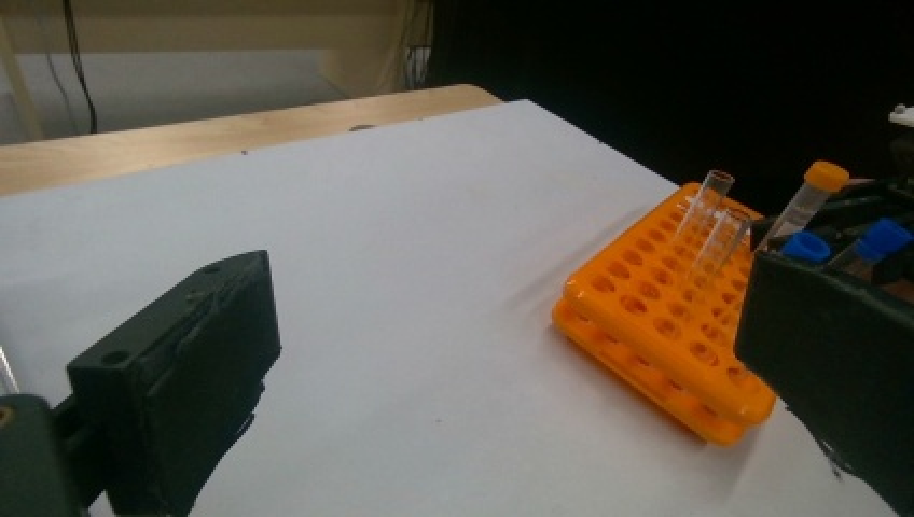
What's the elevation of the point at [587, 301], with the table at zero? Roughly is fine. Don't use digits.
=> Four centimetres
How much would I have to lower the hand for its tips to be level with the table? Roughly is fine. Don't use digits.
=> Fifteen centimetres
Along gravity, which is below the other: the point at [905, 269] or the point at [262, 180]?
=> The point at [262, 180]
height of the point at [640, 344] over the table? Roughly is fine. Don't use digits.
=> Four centimetres
